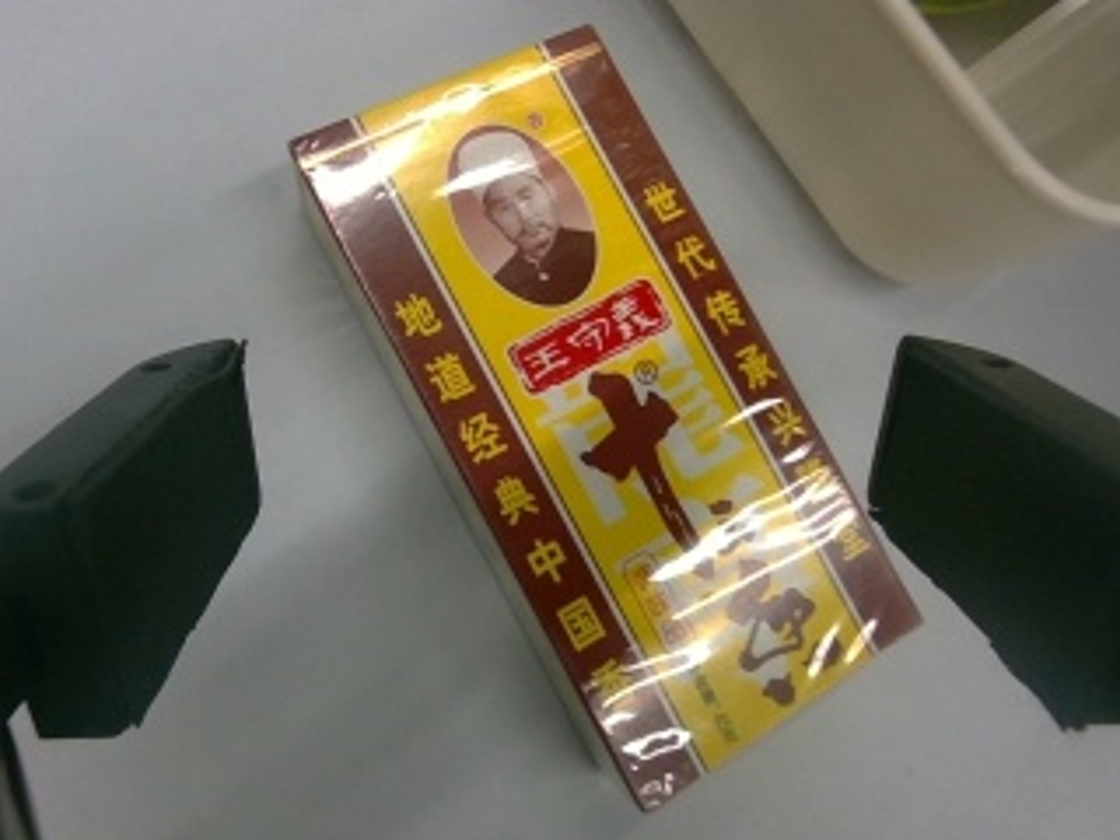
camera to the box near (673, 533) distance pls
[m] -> 0.123
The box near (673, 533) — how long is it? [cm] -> 11.9
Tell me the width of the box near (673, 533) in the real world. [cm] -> 6.0
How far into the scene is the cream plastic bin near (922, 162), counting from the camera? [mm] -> 127
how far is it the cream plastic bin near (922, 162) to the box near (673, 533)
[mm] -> 75
